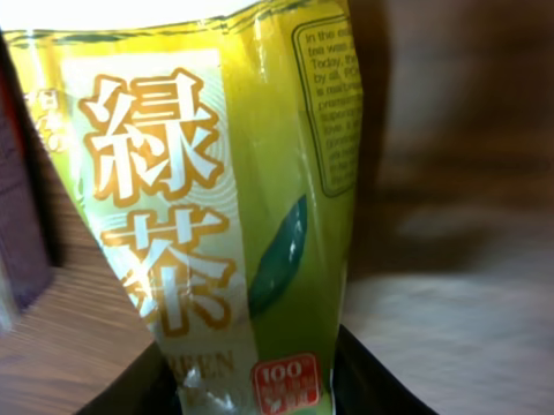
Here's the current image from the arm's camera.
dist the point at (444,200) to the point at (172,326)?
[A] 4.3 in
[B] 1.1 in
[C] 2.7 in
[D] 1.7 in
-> [C] 2.7 in
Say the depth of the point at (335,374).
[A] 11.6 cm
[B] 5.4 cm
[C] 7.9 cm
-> [C] 7.9 cm
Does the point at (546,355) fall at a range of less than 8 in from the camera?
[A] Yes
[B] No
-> [A] Yes
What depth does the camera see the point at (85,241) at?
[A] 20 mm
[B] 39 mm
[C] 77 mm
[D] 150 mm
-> [D] 150 mm
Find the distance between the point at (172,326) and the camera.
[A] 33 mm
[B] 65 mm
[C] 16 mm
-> [B] 65 mm
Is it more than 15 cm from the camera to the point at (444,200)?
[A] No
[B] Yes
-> [A] No
